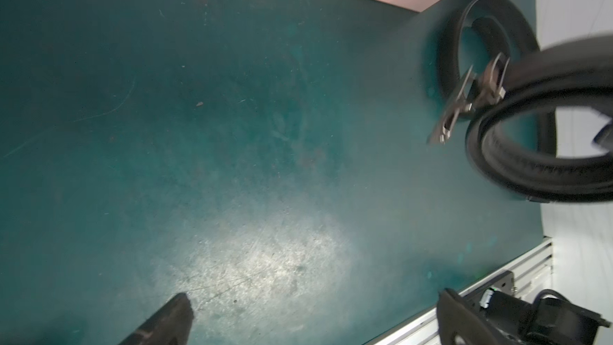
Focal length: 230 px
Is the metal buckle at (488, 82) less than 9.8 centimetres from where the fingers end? no
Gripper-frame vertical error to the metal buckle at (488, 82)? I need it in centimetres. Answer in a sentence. Go 7.2 centimetres up.
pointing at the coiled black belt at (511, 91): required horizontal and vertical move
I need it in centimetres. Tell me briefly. 13.4 centimetres to the right and 6.8 centimetres up.
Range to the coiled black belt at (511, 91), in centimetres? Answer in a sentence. It's roughly 15.2 centimetres from the lens.
